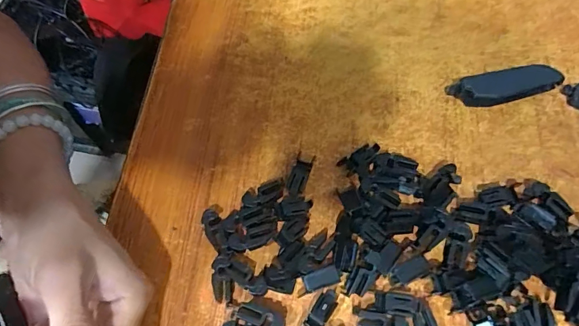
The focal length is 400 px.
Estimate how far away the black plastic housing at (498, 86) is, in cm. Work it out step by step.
Endpoints: (448, 95), (562, 73)
Real size: about 8.1 cm
Size in pixels = sqrt((562 - 448)^2 + (95 - 73)^2) = 116 px
Depth = focal length * real size / size in pixels = 400 * 8.1 / 116 = 27.9 cm
